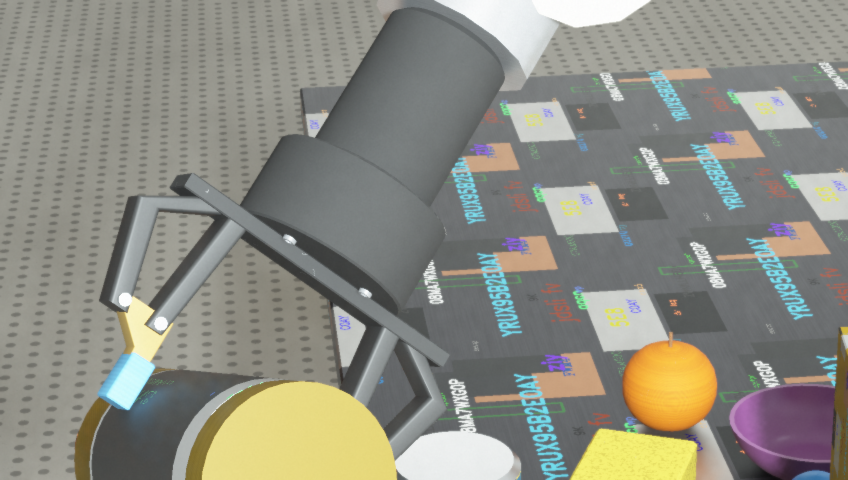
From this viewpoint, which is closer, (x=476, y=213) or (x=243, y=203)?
(x=243, y=203)

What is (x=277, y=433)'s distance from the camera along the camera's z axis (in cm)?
67.3

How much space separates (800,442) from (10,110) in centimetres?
302.4

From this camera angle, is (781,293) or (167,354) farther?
(167,354)

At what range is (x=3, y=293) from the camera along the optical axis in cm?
347.3

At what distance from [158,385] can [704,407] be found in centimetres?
76.2

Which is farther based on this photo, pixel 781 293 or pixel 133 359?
pixel 781 293

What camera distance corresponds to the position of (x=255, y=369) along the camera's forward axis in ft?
10.528

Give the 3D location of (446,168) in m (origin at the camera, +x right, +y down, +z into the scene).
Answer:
(0.008, -0.025, 0.788)

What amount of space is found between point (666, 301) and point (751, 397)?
22.8cm

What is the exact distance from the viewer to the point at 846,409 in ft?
3.870

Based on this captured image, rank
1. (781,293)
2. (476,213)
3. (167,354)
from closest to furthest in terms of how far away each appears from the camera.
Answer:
(781,293), (476,213), (167,354)

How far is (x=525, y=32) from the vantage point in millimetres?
790

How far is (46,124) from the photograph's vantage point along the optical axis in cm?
419.0

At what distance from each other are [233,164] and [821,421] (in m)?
2.599

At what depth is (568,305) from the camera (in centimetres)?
166.8

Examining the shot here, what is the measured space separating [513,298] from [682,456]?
333 mm

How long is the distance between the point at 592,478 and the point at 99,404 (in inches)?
24.26

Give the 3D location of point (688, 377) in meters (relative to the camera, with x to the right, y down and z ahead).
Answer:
(0.173, 0.090, 1.449)

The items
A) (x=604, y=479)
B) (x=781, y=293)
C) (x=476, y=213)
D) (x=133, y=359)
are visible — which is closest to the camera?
(x=133, y=359)

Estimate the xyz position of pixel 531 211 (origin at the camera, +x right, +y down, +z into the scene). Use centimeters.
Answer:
(8.9, -2.4, 184.1)

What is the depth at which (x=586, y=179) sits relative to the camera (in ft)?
6.253

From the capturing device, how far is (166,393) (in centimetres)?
73.4
